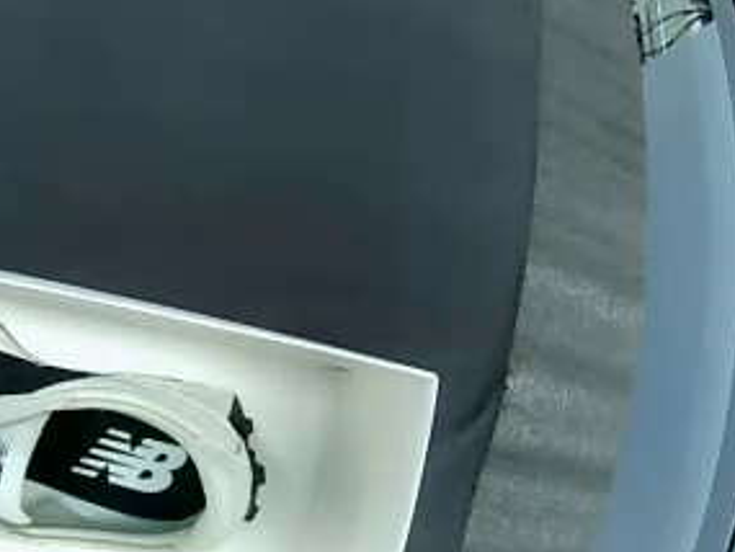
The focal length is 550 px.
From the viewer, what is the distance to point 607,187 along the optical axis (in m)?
0.43

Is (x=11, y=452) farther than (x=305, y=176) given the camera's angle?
No

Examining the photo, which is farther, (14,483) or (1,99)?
(1,99)

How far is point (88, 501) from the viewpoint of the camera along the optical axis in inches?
9.45

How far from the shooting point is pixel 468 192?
383 mm

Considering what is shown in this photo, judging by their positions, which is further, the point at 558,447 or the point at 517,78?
the point at 517,78

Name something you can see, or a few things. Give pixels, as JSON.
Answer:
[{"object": "shoe", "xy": [42, 460]}]

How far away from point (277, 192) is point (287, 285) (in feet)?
0.20

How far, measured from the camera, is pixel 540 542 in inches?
14.41

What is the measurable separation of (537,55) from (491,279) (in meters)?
0.21

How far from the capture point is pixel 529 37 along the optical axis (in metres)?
0.43

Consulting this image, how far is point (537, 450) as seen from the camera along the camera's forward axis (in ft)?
1.22

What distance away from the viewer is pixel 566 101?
0.43m

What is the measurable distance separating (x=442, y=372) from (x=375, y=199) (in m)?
0.12

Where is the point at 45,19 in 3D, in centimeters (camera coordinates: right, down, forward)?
(-21.7, -19.9, 31.6)

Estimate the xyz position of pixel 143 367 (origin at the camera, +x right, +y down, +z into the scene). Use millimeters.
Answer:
(-132, 53, 300)

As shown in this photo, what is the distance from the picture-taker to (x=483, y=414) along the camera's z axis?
14.20 inches

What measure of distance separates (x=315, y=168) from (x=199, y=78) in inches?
3.93
